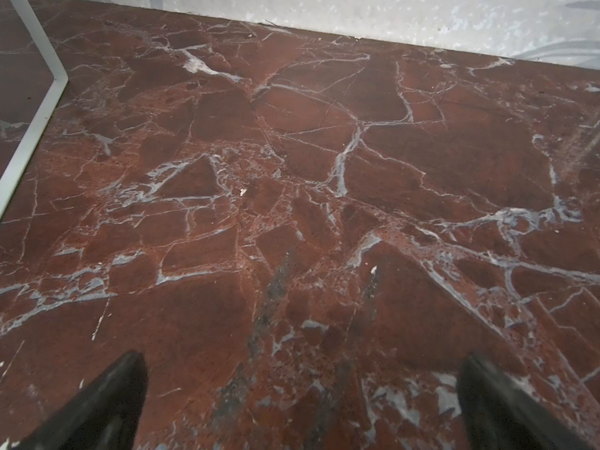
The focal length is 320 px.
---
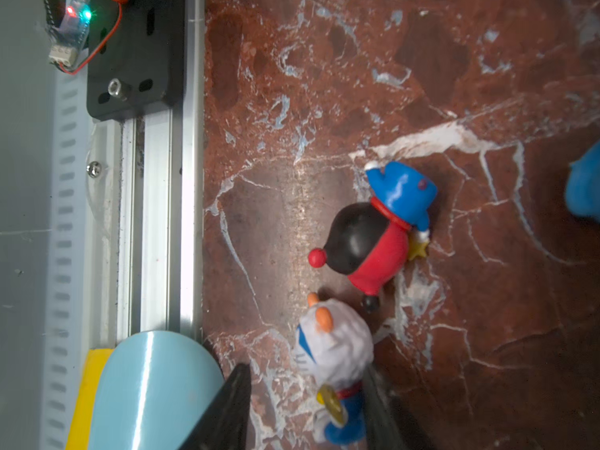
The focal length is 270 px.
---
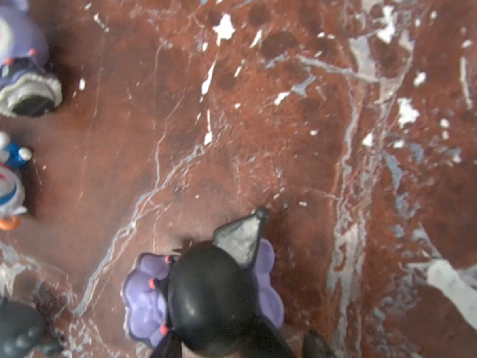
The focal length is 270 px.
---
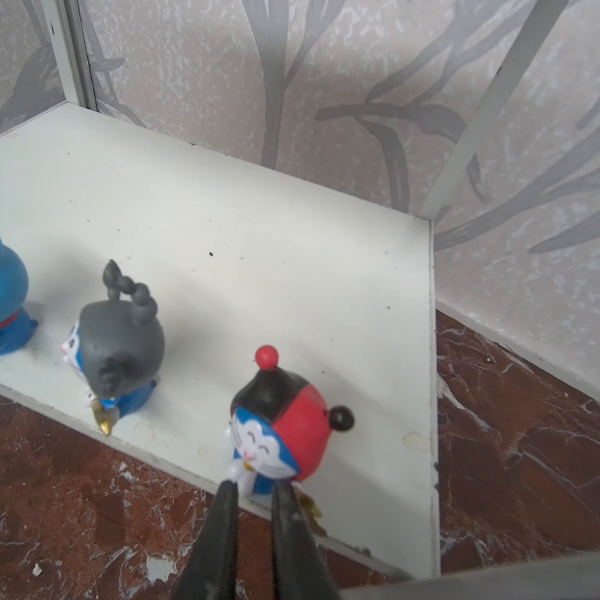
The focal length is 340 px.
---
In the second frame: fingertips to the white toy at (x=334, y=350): right by 1.2 cm, then up by 0.8 cm, then forward by 0.3 cm
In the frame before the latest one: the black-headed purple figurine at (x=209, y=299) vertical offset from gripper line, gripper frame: up by 1.8 cm
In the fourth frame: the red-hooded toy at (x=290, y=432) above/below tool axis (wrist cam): up by 2.0 cm
